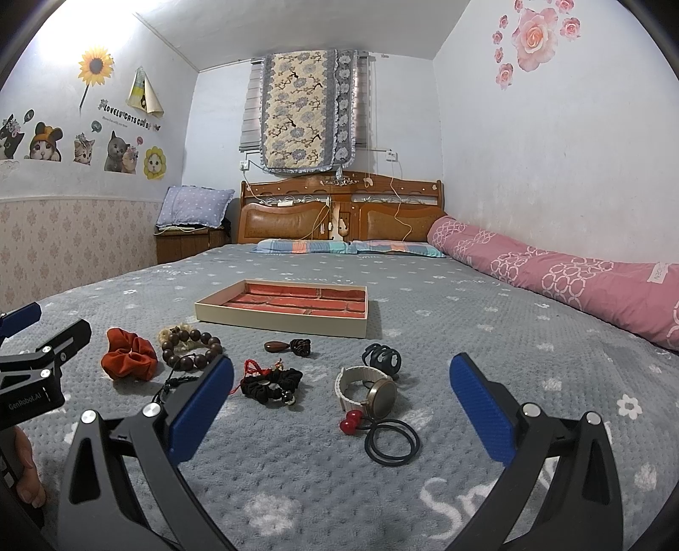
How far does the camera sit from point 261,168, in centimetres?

It's 216.0 centimetres away.

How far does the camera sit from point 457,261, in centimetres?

It's 152.2 centimetres away.

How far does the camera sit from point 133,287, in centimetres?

It's 63.3 centimetres away.

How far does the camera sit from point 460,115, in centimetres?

It's 160.7 centimetres away.

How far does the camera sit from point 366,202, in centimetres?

It's 214.4 centimetres away.

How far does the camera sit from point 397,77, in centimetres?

It's 195.1 centimetres away.

